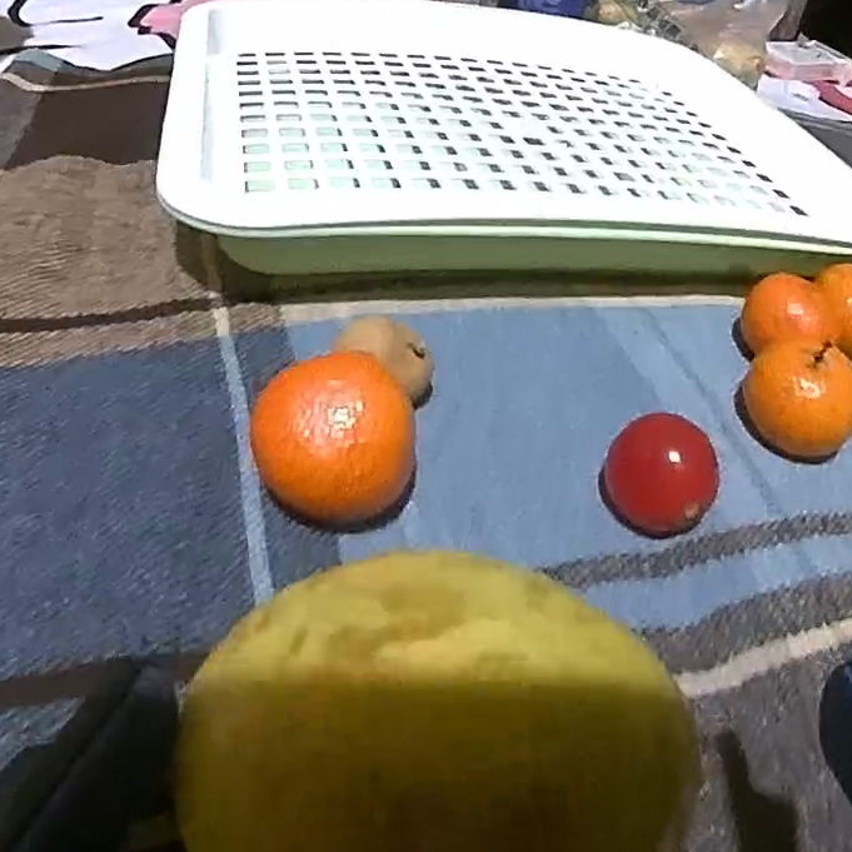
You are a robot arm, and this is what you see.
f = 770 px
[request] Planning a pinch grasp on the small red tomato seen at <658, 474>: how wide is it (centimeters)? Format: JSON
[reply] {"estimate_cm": 2.8}
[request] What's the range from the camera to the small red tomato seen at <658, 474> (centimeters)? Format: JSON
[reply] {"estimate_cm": 18.3}
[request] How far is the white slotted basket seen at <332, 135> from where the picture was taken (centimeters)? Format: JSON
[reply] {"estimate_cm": 29.8}
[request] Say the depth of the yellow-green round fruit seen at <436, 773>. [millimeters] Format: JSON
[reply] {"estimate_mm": 83}
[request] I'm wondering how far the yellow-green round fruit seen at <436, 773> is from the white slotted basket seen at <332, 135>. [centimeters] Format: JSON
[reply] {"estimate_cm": 27.8}
